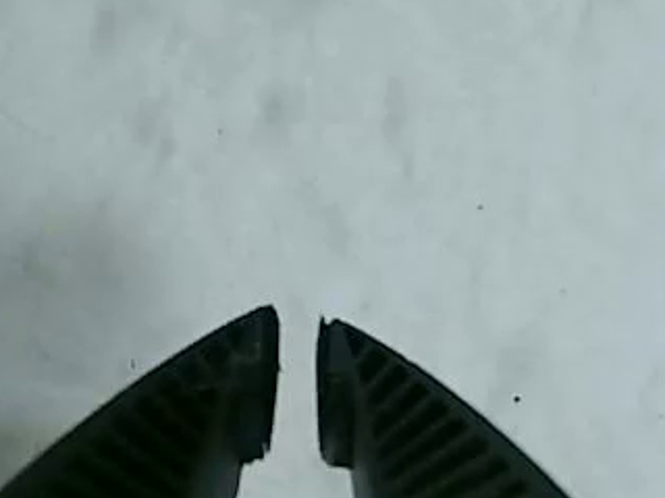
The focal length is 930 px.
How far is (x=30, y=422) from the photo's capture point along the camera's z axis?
0.617ft

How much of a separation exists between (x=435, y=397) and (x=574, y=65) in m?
0.16

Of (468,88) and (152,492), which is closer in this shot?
(152,492)

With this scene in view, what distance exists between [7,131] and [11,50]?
0.058 feet

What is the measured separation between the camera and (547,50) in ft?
0.83

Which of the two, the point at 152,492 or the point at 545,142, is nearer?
the point at 152,492

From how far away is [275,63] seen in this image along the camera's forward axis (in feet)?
0.72

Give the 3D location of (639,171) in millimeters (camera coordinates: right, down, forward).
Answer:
(84, -21, 257)

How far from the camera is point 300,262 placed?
21.4 cm

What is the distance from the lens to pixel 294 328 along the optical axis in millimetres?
209

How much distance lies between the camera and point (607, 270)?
24.6cm

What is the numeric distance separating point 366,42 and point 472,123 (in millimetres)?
35

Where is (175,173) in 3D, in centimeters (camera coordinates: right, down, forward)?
(-3.5, -1.7, 20.8)

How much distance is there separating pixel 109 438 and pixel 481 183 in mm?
147

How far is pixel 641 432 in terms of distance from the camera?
9.28 inches

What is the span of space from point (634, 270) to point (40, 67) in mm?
157

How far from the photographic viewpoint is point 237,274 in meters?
0.21

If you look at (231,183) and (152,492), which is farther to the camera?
(231,183)

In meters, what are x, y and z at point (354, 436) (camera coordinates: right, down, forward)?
(0.003, 0.024, 0.119)

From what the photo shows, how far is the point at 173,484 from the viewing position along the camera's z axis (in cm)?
10.6

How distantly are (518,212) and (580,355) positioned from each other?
3.9cm
